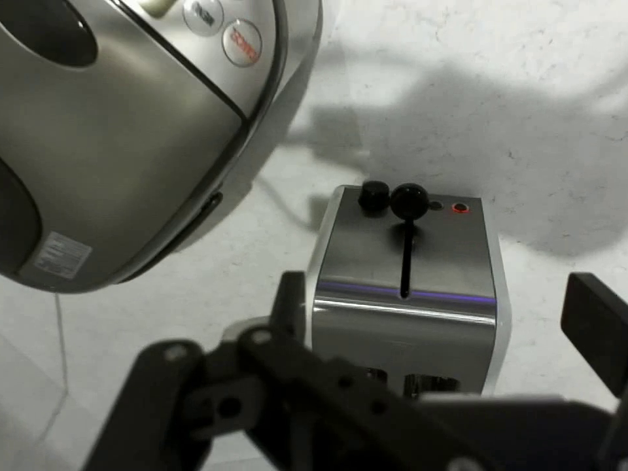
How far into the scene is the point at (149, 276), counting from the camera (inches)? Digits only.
24
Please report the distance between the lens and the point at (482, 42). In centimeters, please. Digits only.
39
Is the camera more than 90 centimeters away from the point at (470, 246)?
no
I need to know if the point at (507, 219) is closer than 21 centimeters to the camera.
no
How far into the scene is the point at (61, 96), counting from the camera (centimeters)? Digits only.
26
